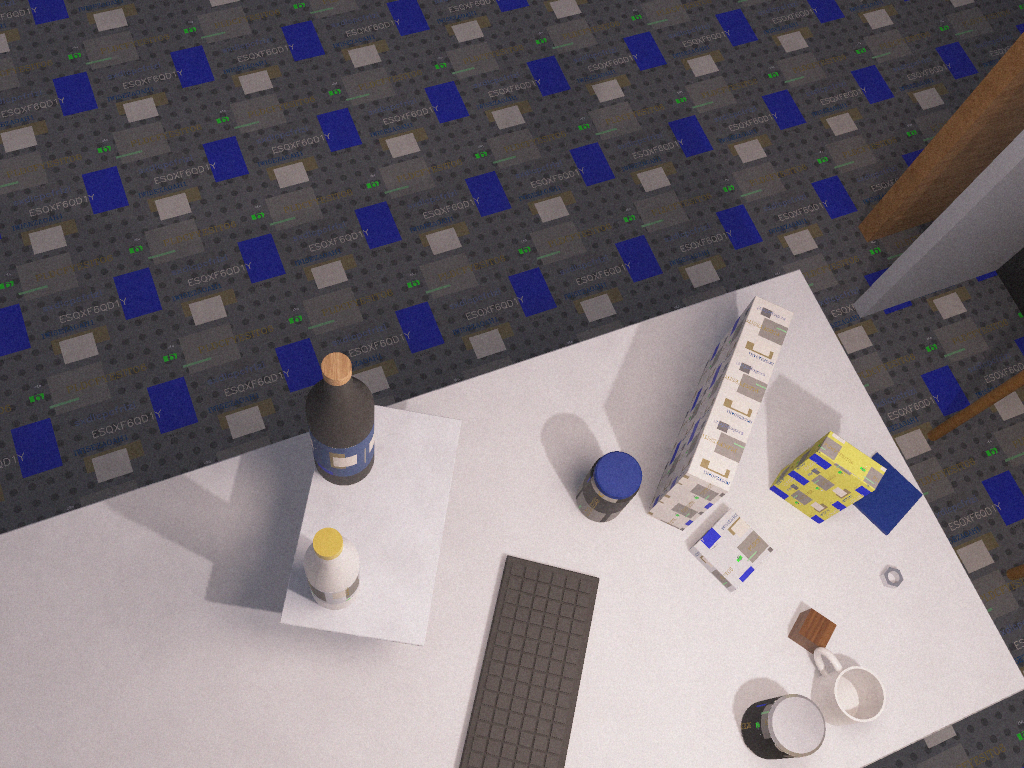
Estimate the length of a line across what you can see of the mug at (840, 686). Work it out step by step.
Real size ~ 8.8 cm
Opposite edges: (813, 685), (884, 690)
Apparent size = sqrt((884 - 813)**2 + (690 - 685)**2) = 71 px
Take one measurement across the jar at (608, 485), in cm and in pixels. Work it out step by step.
Real size ~ 6.5 cm
Opposite edges: (588, 472), (629, 500)
Apparent size = sqrt((629 - 588)**2 + (500 - 472)**2) = 50 px
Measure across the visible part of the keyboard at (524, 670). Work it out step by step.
Real size ~ 12.8 cm
Opposite edges: (483, 661), (579, 683)
Apparent size = sqrt((579 - 483)**2 + (683 - 661)**2) = 98 px
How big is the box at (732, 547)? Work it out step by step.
Real size ~ 8.7 cm
Opposite edges: (709, 571), (752, 529)
Apparent size = sqrt((752 - 709)**2 + (571 - 529)**2) = 60 px
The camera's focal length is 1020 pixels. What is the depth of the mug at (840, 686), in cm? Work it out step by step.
Distance from the camera = focal length * real size / apparent size = 1020 * 8.8 / 71 = 126.4 cm
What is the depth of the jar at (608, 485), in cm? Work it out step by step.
Distance from the camera = focal length * real size / apparent size = 1020 * 6.5 / 50 = 132.6 cm
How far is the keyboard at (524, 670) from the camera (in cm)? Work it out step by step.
Distance from the camera = focal length * real size / apparent size = 1020 * 12.8 / 98 = 133.2 cm
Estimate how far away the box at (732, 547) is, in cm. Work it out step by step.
Distance from the camera = focal length * real size / apparent size = 1020 * 8.7 / 60 = 147.9 cm
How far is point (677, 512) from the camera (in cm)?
138.5
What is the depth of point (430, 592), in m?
1.252
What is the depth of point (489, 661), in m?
1.326
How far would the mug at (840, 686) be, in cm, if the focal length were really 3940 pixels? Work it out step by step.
Distance from the camera = focal length * real size / apparent size = 3940 * 8.8 / 71 = 488.3 cm
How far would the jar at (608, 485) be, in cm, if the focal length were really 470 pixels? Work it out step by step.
Distance from the camera = focal length * real size / apparent size = 470 * 6.5 / 50 = 61.1 cm
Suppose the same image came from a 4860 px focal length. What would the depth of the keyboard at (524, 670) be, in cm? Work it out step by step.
Distance from the camera = focal length * real size / apparent size = 4860 * 12.8 / 98 = 634.8 cm
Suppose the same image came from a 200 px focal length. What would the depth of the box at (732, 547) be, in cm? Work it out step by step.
Distance from the camera = focal length * real size / apparent size = 200 * 8.7 / 60 = 29.0 cm
